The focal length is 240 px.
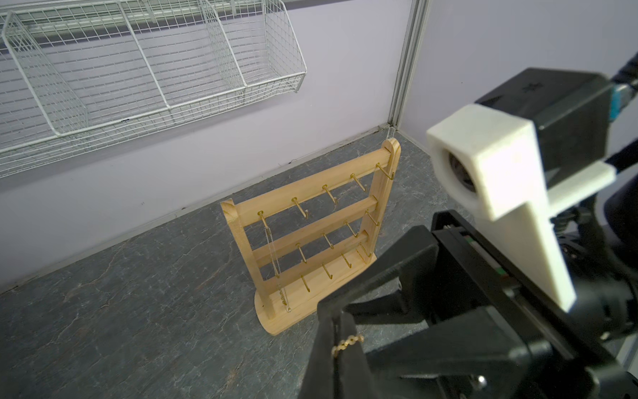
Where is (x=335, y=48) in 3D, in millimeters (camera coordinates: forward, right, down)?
(605, 44, -362)

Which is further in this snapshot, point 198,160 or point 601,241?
point 198,160

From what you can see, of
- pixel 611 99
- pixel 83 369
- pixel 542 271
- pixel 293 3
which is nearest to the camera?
pixel 611 99

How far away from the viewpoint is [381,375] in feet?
0.311

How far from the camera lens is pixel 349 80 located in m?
0.684

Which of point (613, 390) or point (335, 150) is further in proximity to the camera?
point (335, 150)

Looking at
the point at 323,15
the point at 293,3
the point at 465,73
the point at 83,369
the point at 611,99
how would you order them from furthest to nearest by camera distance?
1. the point at 465,73
2. the point at 323,15
3. the point at 293,3
4. the point at 83,369
5. the point at 611,99

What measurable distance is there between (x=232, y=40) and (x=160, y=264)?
45.5cm

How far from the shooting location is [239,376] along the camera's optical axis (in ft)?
1.311

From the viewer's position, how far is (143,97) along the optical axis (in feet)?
1.529

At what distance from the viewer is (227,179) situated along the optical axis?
0.664 m

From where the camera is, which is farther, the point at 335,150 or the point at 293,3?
the point at 335,150

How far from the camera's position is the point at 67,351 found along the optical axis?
43.2 centimetres

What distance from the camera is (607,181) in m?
0.081

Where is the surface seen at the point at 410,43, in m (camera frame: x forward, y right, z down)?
(0.691, 0.274, -0.435)

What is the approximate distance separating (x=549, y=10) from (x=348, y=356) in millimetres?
700

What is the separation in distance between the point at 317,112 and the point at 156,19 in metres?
0.401

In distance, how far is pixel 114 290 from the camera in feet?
1.623

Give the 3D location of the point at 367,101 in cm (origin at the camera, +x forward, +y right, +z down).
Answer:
(76.9, 16.1, -30.0)

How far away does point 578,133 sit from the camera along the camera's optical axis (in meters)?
0.074

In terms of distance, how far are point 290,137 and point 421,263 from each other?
2.009ft

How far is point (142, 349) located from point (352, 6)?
781 mm

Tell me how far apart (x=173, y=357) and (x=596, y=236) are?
0.536 metres
